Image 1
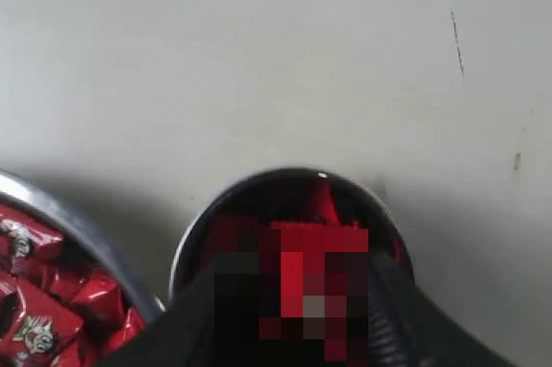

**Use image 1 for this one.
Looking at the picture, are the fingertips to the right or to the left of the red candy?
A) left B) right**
B) right

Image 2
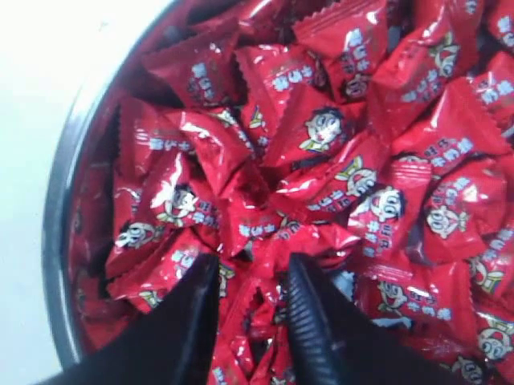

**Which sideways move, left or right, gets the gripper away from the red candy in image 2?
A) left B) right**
A) left

